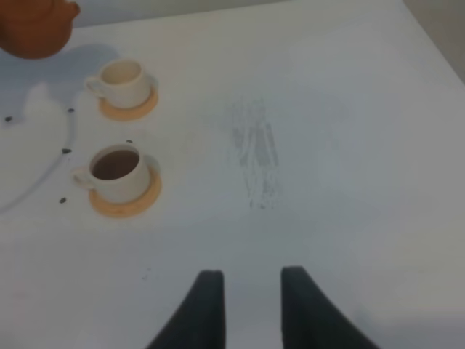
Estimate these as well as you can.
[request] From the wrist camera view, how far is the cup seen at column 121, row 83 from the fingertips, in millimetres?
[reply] 447 mm
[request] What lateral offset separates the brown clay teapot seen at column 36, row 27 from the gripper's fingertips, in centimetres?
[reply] left by 18.5 cm
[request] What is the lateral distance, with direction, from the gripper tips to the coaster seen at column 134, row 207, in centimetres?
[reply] left by 9.6 cm
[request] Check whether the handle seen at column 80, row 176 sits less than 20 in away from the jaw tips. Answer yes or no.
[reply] yes
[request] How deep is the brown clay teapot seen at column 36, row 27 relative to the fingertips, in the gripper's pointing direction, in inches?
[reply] 13.3 in
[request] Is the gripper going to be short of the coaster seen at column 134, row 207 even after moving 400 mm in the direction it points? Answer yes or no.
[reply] no
